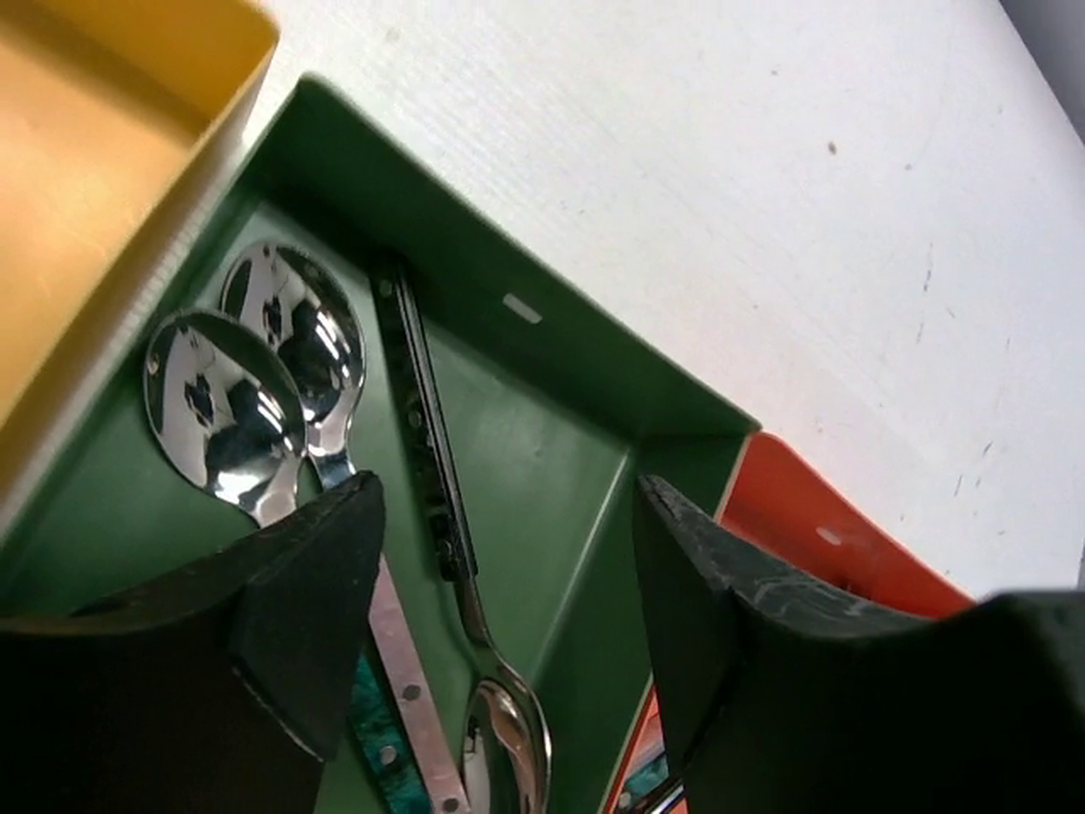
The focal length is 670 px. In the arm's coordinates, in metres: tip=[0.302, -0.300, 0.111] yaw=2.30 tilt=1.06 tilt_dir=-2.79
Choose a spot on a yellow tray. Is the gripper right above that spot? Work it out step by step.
Yellow tray: pixel (122, 92)
Where the gripper would land: (362, 476)
Offset right in the image ≈ -0.075 m
Offset up in the image ≈ 0.114 m
Image right, in the arm's axes = (cos(yaw), sin(yaw)) = (cos(2.30), sin(2.30)) = (-0.666, 0.746)
Image up, in the arm's axes = (-sin(yaw), cos(yaw)) = (-0.746, -0.666)
Move = offset right × image right + offset up × image up = -0.075 × (-0.666, 0.746) + 0.114 × (-0.746, -0.666) = (-0.035, -0.132) m
Target = tip + move = (0.302, -0.300) + (-0.035, -0.132) = (0.267, -0.432) m
Distance to move = √((-0.035)² + (-0.132)²) = 0.137 m
Lined up (within 0.02 m)? 0.137 ≥ 0.02, so no
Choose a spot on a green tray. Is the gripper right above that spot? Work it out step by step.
Green tray: pixel (560, 402)
Where the gripper would land: (362, 476)
Offset right in the image ≈ 0.079 m
Offset up in the image ≈ 0.029 m
Image right, in the arm's axes = (cos(yaw), sin(yaw)) = (cos(2.30), sin(2.30)) = (-0.666, 0.746)
Image up, in the arm's axes = (-sin(yaw), cos(yaw)) = (-0.746, -0.666)
Move = offset right × image right + offset up × image up = 0.079 × (-0.666, 0.746) + 0.029 × (-0.746, -0.666) = (-0.074, 0.040) m
Target = tip + move = (0.302, -0.300) + (-0.074, 0.040) = (0.228, -0.260) m
Distance to move = √((-0.074)² + 0.040²) = 0.084 m
Lined up (within 0.02 m)? 0.084 ≥ 0.02, so no
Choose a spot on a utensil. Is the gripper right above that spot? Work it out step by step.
Utensil: pixel (280, 292)
Where the gripper would land: (362, 476)
Offset right in the image ≈ -0.034 m
Offset up in the image ≈ 0.055 m
Image right, in the arm's axes = (cos(yaw), sin(yaw)) = (cos(2.30), sin(2.30)) = (-0.666, 0.746)
Image up, in the arm's axes = (-sin(yaw), cos(yaw)) = (-0.746, -0.666)
Move = offset right × image right + offset up × image up = -0.034 × (-0.666, 0.746) + 0.055 × (-0.746, -0.666) = (-0.018, -0.062) m
Target = tip + move = (0.302, -0.300) + (-0.018, -0.062) = (0.284, -0.362) m
Distance to move = √((-0.018)² + (-0.062)²) = 0.065 m
Lined up (within 0.02 m)? 0.065 ≥ 0.02, so no
